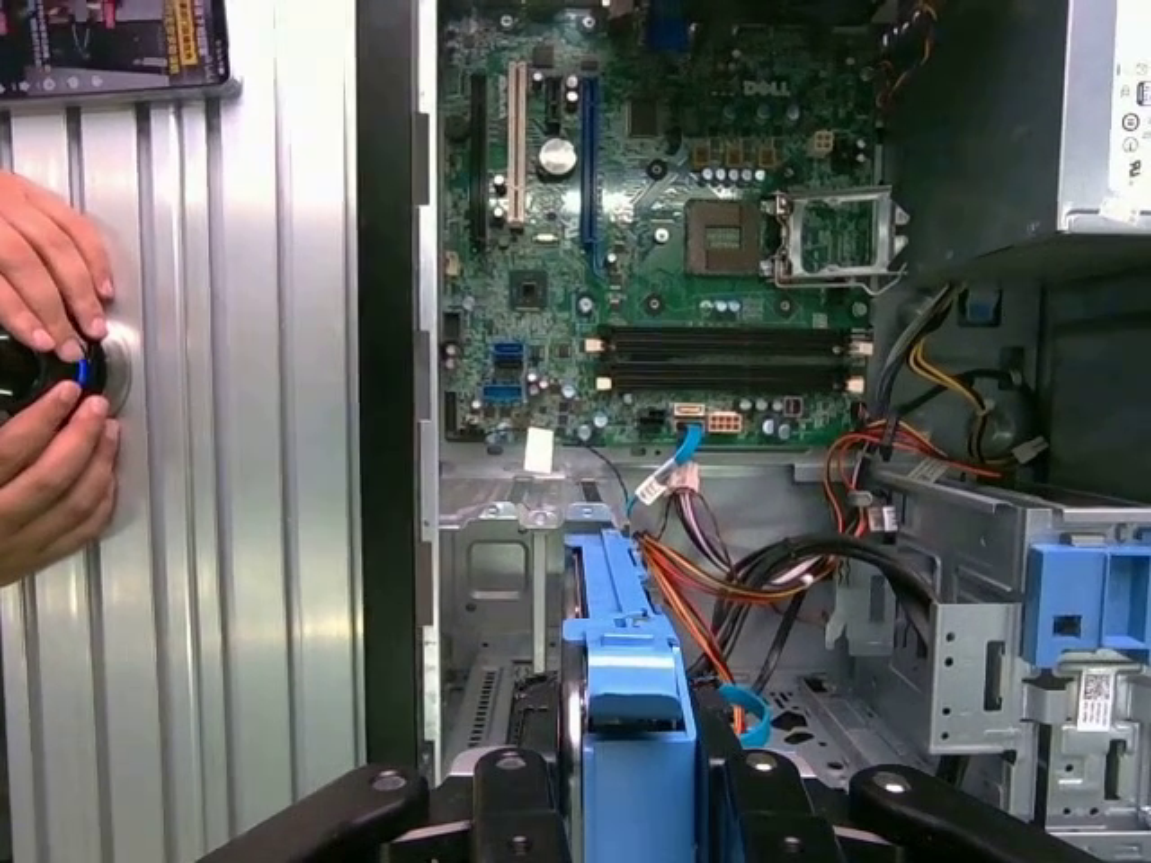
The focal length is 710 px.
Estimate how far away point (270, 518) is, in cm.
43.5
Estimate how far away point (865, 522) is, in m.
0.396
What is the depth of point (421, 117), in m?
0.249
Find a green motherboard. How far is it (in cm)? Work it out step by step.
Location: (617, 313)
Edges: (650, 440), (659, 50)
Apparent size = sqrt((659 - 650)^2 + (440 - 50)^2) = 390 px
True size: about 22.0 cm
Depth = focal length * true size / apparent size = 710 * 22.0 / 390 = 40.1 cm
